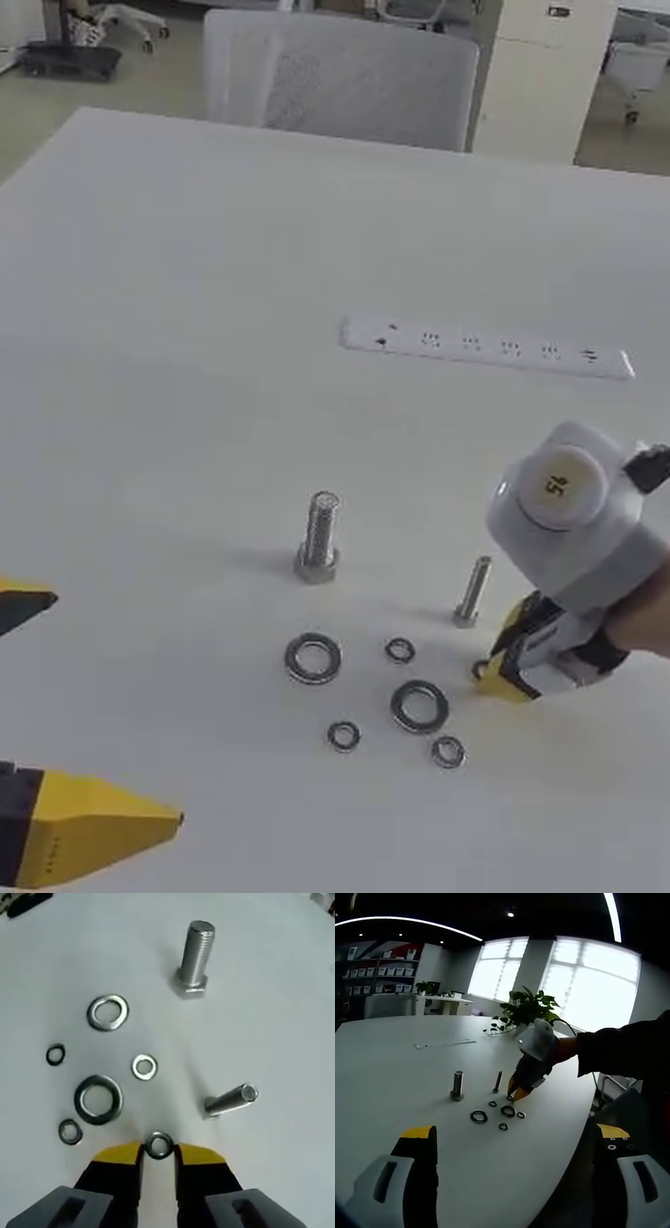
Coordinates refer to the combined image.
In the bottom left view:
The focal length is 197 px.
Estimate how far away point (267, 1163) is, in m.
0.11
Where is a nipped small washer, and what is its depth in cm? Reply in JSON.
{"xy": [160, 1145], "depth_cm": 12.1}
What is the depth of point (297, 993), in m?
0.17
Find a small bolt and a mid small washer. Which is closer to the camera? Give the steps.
Small bolt: pixel (230, 1099), depth ≈ 8.7 cm
Mid small washer: pixel (144, 1067), depth ≈ 14.0 cm
Compare the depths: 8.7 < 14.0
Answer: small bolt
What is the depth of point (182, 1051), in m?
0.14
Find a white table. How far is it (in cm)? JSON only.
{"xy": [23, 954], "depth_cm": 19.4}
